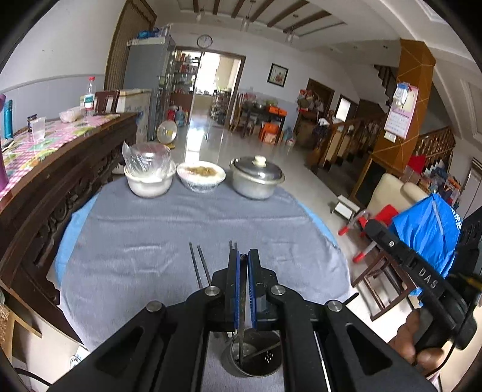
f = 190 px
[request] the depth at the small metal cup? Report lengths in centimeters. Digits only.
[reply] 24.5
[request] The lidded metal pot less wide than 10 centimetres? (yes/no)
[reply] no
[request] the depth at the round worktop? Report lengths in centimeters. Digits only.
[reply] 41.1
